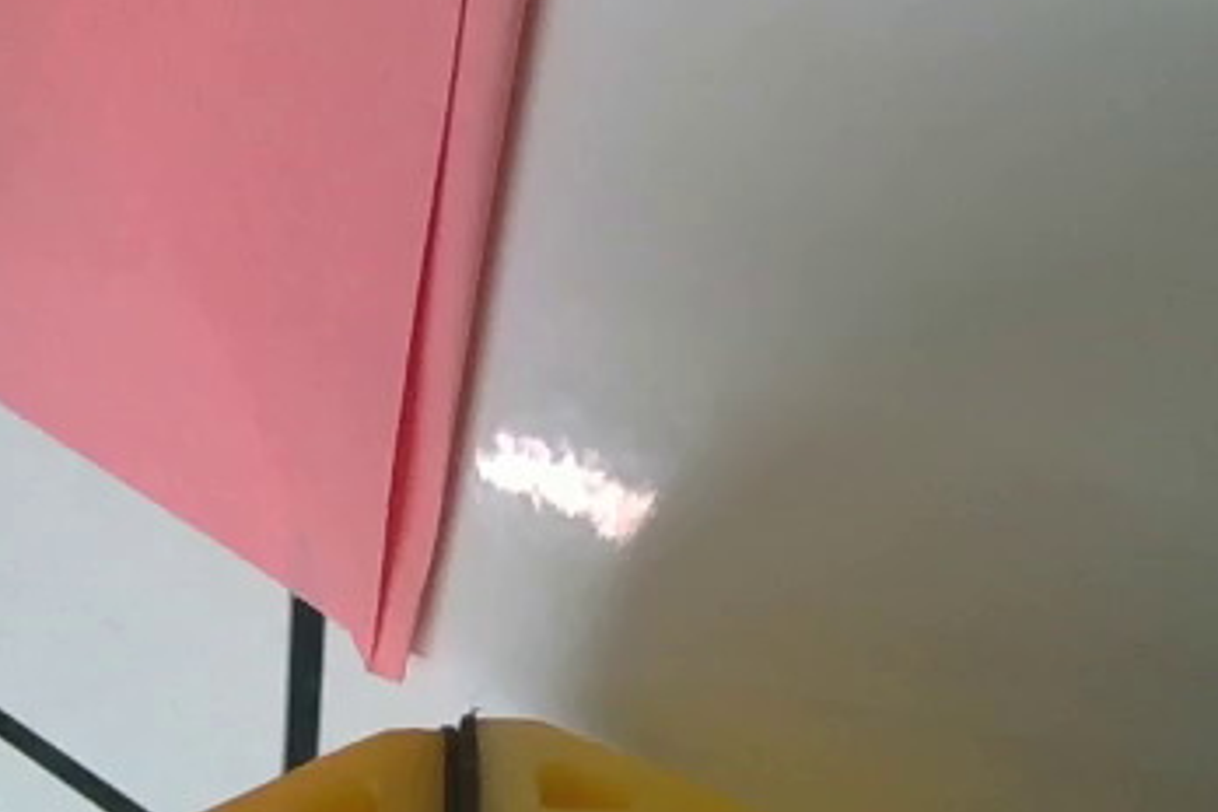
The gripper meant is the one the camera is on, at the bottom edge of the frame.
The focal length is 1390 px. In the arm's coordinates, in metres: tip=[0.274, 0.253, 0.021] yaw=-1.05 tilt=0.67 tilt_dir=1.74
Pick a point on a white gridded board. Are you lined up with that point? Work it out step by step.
White gridded board: pixel (1065, 316)
Going straight down, the gripper lands at: (561, 724)
Offset right in the image ≈ 0.032 m
Offset up in the image ≈ 0.036 m
Image right, in the arm's axes = (cos(yaw), sin(yaw)) = (cos(-1.05), sin(-1.05)) = (0.498, -0.867)
Image up, in the arm's axes = (-sin(yaw), cos(yaw)) = (0.867, 0.498)
Move = offset right · image right + offset up · image up = 0.032 · (0.498, -0.867) + 0.036 · (0.867, 0.498) = (0.047, -0.010) m
New position = tip + move = (0.274, 0.253) + (0.047, -0.010) = (0.321, 0.243) m
Distance to move = √(0.047² + (-0.010)²) = 0.048 m
Lined up (within 0.02 m)? 0.048 ≥ 0.02, so no
